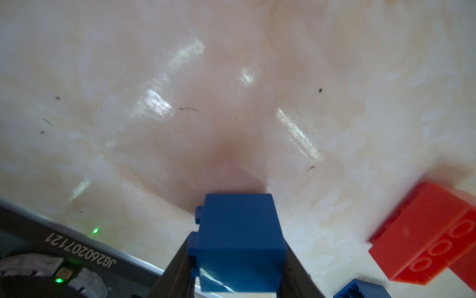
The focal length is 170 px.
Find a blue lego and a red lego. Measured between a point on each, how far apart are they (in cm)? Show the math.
Blue lego: pixel (237, 245), depth: about 7.3 cm
Red lego: pixel (427, 234), depth: about 10.0 cm
Gap across the image: about 11.5 cm
Depth gap = 10.0 - 7.3 = 2.7 cm
Distance = sqrt(gap across the image^2 + depth gap^2) = sqrt(11.5^2 + 2.7^2) = 11.8 cm
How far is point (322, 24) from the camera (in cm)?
6.9
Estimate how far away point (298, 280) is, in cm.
6.2
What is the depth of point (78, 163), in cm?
8.8
